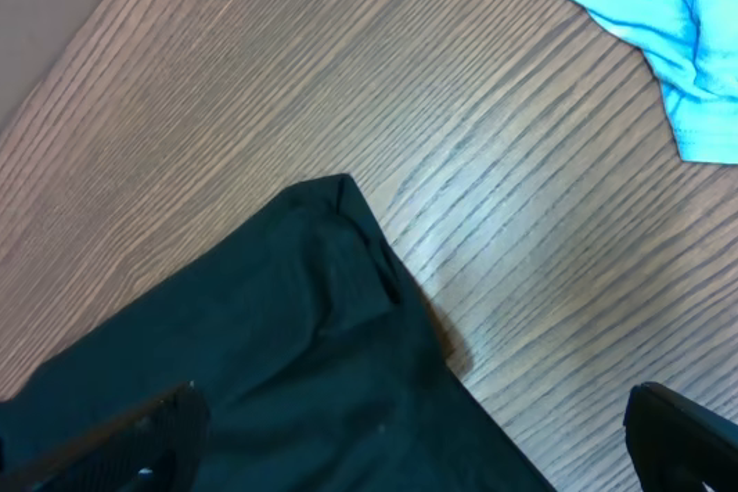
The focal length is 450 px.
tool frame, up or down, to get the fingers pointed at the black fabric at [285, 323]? down
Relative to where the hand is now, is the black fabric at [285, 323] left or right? left
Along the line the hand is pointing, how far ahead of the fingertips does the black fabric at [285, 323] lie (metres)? 0.171 meters
